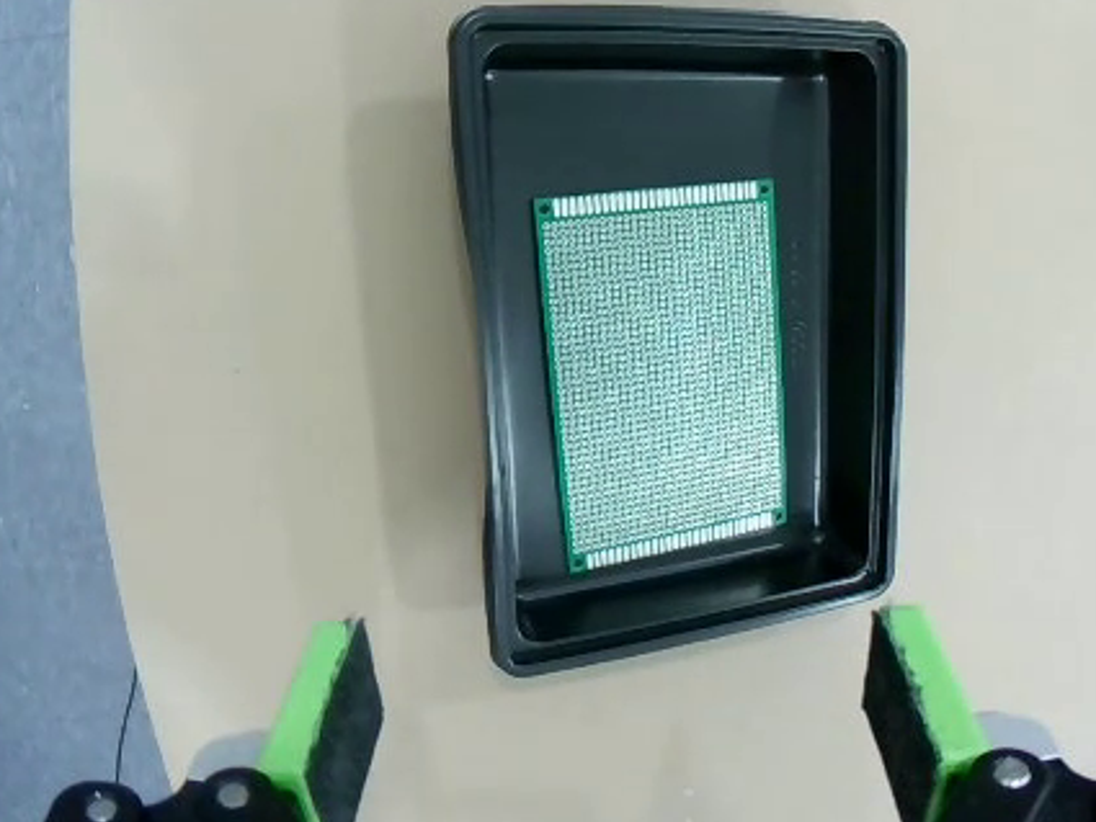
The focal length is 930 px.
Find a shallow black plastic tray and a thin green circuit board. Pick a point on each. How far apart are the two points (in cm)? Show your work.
Shallow black plastic tray: at (573, 99), depth ≈ 27.0 cm
Thin green circuit board: at (658, 279), depth ≈ 28.8 cm
Gap across the image ≈ 5.9 cm
Depth gap = 28.8 − 27.0 = 1.8 cm
Distance = √(gap across the image² + depth gap²) = √(5.9² + 1.8²) = 6.2 cm
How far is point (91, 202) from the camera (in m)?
0.23
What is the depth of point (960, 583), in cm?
36.1
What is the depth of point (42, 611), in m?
1.02
